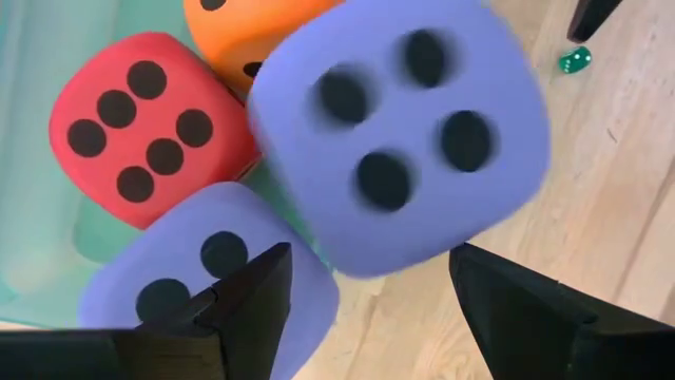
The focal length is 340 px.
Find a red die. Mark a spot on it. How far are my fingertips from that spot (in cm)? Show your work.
Where the fingertips would meet: at (371, 253), depth: about 11.0 cm
Red die: at (142, 126), depth: about 15.2 cm
Ahead = object depth - fingertip depth = 15.2 - 11.0 = 4.2 cm
Right of the fingertips: about -9.9 cm
Down from the fingertips: about -4.9 cm
Distance = sqrt(ahead^2 + right^2 + down^2) = sqrt(4.2^2 + (-9.9)^2 + (-4.9)^2) = 11.8 cm
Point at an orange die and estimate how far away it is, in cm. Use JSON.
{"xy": [243, 31], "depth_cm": 14.2}
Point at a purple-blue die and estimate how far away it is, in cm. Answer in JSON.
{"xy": [200, 276], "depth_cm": 12.1}
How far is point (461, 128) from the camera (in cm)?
9.2
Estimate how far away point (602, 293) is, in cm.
27.5
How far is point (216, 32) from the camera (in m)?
0.146
